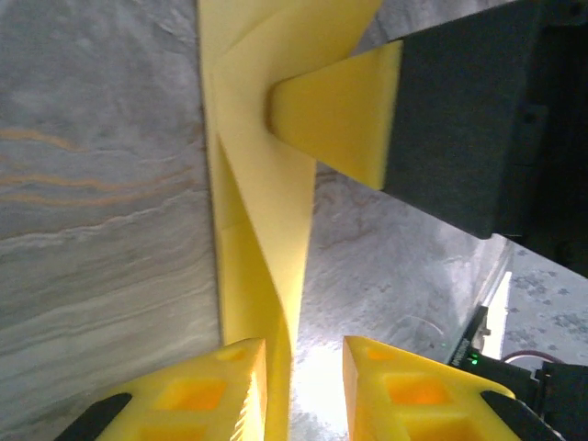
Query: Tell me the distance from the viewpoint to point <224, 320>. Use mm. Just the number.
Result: 109
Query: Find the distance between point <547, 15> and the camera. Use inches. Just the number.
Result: 3.2
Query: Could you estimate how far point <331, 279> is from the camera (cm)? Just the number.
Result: 15.4
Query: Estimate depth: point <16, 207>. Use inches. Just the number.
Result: 2.5
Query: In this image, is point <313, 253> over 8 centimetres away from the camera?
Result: Yep.
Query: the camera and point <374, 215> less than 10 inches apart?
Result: Yep.
